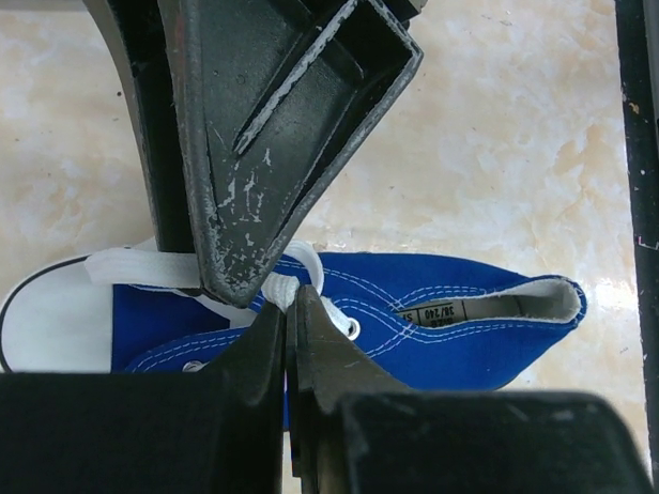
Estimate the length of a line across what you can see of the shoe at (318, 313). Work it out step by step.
Real size ~ 23.8 cm
Endpoints: (6, 299), (577, 325)
Size in pixels = sqrt((577 - 6)**2 + (325 - 299)**2) = 572 px
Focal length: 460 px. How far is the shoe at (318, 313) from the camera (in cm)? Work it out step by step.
Depth = focal length * real size / size in pixels = 460 * 23.8 / 572 = 19.1 cm
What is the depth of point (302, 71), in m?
0.113
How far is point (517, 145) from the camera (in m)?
0.296
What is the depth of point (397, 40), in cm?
11.5
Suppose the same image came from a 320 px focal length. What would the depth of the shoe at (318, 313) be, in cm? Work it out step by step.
Depth = focal length * real size / size in pixels = 320 * 23.8 / 572 = 13.3 cm
